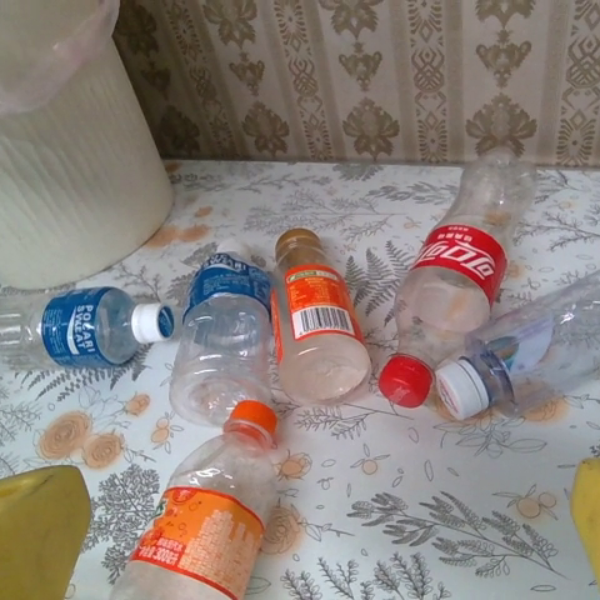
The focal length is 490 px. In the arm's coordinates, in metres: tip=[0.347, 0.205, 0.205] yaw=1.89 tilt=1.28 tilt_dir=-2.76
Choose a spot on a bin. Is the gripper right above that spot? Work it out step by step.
Bin: at (34, 139)
Spot straight below the gripper: below the image
Error right in the image ≈ -0.248 m
Error up in the image ≈ 0.344 m
Image right, in the arm's axes = (cos(yaw), sin(yaw)) = (cos(1.89), sin(1.89)) = (-0.314, 0.949)
Image up, in the arm's axes = (-sin(yaw), cos(yaw)) = (-0.949, -0.314)
Move = error right × image right + error up × image up = -0.248 × (-0.314, 0.949) + 0.344 × (-0.949, -0.314) = (-0.249, -0.343) m
Goal = tip + move = (0.347, 0.205) + (-0.249, -0.343) = (0.098, -0.138) m
Distance to move = √((-0.249)² + (-0.343)²) = 0.424 m
Lined up (within 0.02 m)? 0.424 ≥ 0.02, so no
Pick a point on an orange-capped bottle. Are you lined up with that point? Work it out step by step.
Orange-capped bottle: at (201, 513)
Spot straight below the gripper: below the image
Error right in the image ≈ -0.093 m
Error up in the image ≈ 0.063 m
Image right, in the arm's axes = (cos(yaw), sin(yaw)) = (cos(1.89), sin(1.89)) = (-0.314, 0.949)
Image up, in the arm's axes = (-sin(yaw), cos(yaw)) = (-0.949, -0.314)
Move = error right × image right + error up × image up = -0.093 × (-0.314, 0.949) + 0.063 × (-0.949, -0.314) = (-0.031, -0.108) m
Goal = tip + move = (0.347, 0.205) + (-0.031, -0.108) = (0.316, 0.097) m
Distance to move = √((-0.031)² + (-0.108)²) = 0.112 m
Lined up (within 0.02 m)? 0.112 ≥ 0.02, so no
